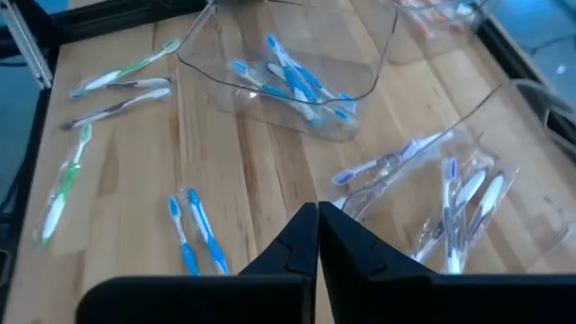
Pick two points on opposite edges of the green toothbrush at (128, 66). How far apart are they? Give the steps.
Actual size ≈ 20.7 cm
Endpoints: (69, 95), (181, 42)
Size in pixels = √((181 − 69)² + (95 − 42)²) = 124 px
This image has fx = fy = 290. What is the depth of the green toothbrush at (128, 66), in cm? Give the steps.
Distance from the camera = focal length × actual size / size in pixels = 290 × 20.7 / 124 = 48.4 cm
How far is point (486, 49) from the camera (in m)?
0.449
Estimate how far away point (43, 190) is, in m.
0.416
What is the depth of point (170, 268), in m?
0.350
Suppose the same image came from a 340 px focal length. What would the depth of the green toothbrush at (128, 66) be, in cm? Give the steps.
Distance from the camera = focal length × actual size / size in pixels = 340 × 20.7 / 124 = 56.8 cm
